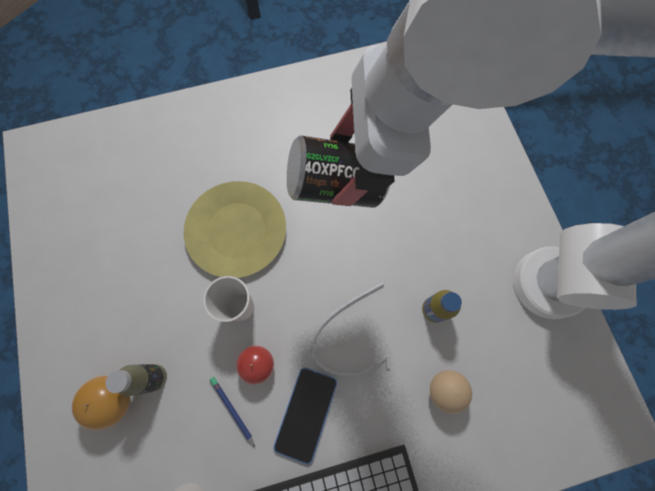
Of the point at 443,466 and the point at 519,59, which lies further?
the point at 443,466

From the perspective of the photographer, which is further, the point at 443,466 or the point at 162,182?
the point at 162,182

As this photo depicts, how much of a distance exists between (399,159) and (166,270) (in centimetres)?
55.6

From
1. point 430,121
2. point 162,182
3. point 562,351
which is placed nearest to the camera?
point 430,121

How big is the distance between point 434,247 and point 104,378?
1.992 feet

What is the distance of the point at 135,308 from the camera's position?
713 mm

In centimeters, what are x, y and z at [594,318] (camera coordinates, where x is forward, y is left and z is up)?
(71.3, -48.2, -13.2)

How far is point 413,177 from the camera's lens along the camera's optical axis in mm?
789

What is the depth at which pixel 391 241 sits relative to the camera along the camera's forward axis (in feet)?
2.464

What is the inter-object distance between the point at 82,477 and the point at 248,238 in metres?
0.472

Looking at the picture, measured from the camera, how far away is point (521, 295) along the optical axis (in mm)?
704

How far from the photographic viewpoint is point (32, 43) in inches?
78.93

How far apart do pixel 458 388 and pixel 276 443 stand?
1.008ft

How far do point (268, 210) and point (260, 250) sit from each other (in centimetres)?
7.8

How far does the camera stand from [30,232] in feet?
2.469

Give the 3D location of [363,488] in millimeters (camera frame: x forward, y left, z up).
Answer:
(623, -57, -384)

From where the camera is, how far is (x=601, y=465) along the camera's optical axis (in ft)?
2.121

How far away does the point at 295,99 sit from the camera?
838 mm

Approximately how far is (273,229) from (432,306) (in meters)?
0.318

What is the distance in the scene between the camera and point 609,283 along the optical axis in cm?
54.4

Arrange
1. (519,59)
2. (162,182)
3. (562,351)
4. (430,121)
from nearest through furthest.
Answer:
(519,59) → (430,121) → (562,351) → (162,182)

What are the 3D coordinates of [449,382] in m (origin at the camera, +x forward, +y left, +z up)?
(0.622, -0.193, -0.216)

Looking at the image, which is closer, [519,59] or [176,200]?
[519,59]
